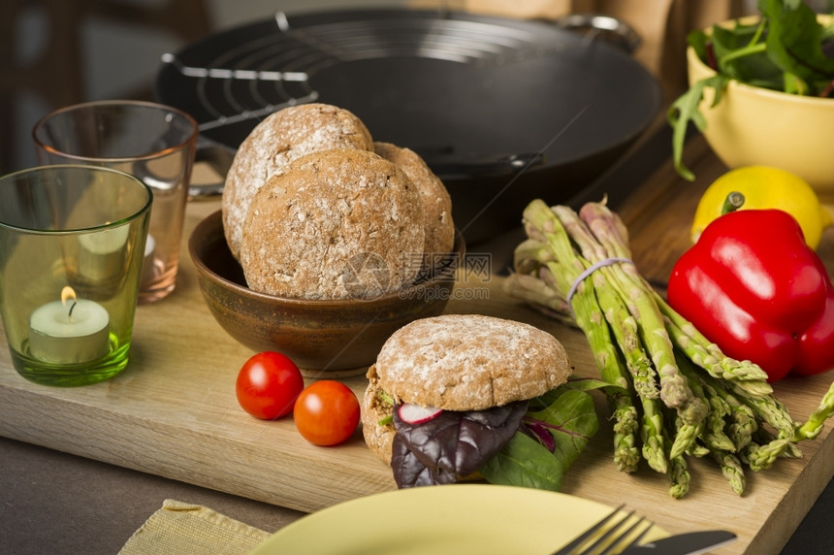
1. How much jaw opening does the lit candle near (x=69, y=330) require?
1.6 in
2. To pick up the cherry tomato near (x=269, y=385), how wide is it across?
1.2 in
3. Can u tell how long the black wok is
13.0 in
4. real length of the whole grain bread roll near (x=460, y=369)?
3.6 in
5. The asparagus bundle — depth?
28.4 in
